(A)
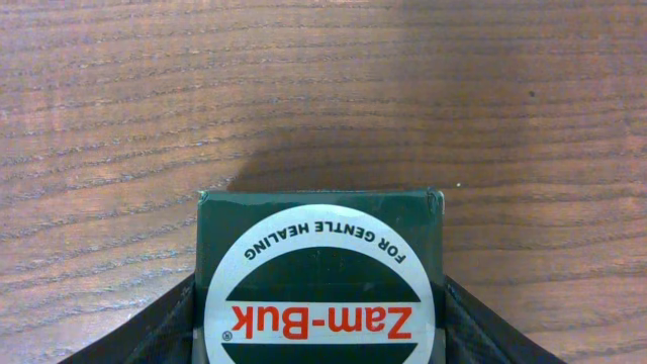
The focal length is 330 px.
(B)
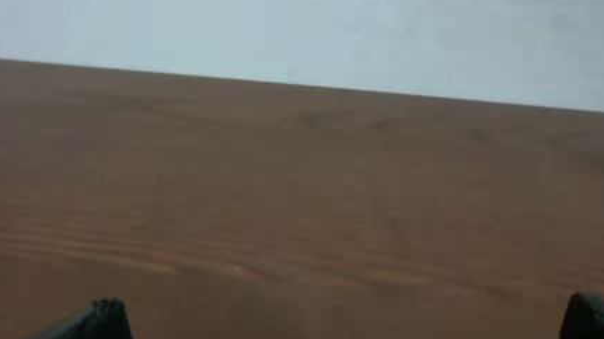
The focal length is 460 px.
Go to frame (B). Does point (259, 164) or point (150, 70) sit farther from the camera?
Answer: point (150, 70)
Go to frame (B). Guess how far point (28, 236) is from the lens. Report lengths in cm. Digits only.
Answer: 35.8
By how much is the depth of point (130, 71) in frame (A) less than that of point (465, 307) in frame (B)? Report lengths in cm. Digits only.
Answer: 19.9
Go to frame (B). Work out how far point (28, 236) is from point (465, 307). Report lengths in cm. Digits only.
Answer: 32.5
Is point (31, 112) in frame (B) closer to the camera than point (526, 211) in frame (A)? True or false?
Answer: False.
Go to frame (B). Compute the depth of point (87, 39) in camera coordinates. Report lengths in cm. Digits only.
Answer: 61.7
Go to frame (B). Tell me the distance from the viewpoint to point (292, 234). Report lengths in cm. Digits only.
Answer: 36.6
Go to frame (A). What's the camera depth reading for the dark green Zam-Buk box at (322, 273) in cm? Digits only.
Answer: 7.8
